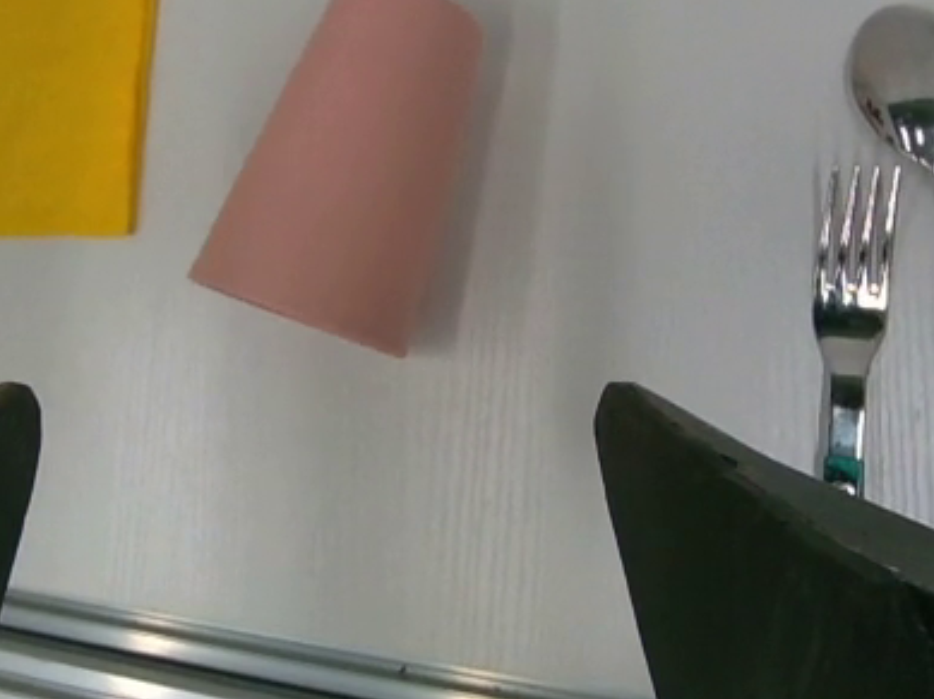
Input: Would a small pan to the left move the fork at 853,260 closer to the edge of the picture?
(A) yes
(B) no
Output: (A)
Input: A hand reaching in from which edge of the photo is more likely to knock the fork at 853,260, left or right?
(A) left
(B) right
Output: (B)
